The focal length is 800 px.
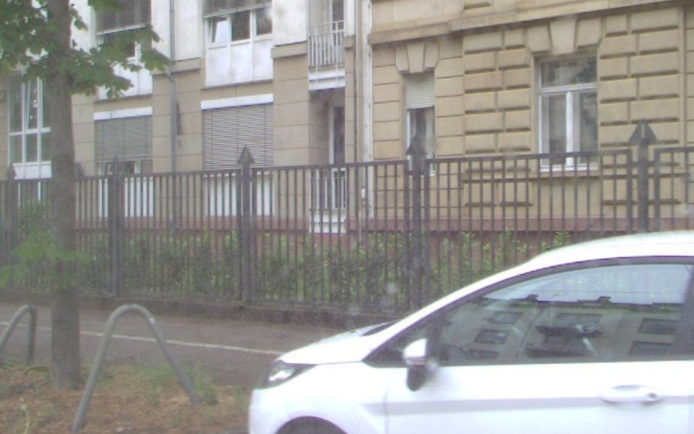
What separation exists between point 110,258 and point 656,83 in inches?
362

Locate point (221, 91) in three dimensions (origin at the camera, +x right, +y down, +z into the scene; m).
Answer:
(-2.90, -2.81, 18.55)

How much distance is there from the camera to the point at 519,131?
1445 cm

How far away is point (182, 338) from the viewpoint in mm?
9261

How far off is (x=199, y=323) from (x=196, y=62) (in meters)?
9.85

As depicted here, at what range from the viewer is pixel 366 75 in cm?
1645

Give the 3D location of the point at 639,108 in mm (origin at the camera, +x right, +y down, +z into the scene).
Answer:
(4933, -1767, 13288)

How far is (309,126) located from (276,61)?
66.8 inches

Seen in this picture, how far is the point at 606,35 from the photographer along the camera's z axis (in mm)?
13587

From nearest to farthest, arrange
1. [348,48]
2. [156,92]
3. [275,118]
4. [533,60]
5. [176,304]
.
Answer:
[176,304] → [533,60] → [348,48] → [275,118] → [156,92]

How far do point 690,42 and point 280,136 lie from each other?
860 centimetres

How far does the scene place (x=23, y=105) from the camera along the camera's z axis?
81.4 ft

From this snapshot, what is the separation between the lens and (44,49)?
6.12 meters

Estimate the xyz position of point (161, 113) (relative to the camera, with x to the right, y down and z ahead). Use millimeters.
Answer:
(-4520, -2437, 19583)

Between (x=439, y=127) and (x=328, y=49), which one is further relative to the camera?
(x=328, y=49)

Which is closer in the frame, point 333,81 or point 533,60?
point 533,60

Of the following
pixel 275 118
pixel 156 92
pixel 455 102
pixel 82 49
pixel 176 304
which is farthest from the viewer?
pixel 156 92

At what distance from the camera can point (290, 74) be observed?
17441 mm

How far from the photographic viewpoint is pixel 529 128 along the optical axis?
1436cm

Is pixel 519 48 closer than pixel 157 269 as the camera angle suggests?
No

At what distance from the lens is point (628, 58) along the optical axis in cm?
1340

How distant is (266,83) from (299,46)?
119 centimetres

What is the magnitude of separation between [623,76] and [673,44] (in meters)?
0.93
